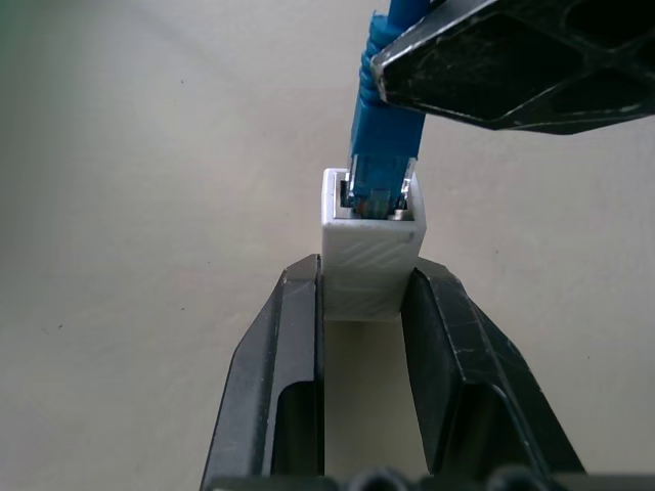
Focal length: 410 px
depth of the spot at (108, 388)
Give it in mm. 93
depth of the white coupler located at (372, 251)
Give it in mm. 82
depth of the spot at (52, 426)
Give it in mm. 88
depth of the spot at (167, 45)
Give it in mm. 152
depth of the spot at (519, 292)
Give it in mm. 116
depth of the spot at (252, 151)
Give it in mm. 131
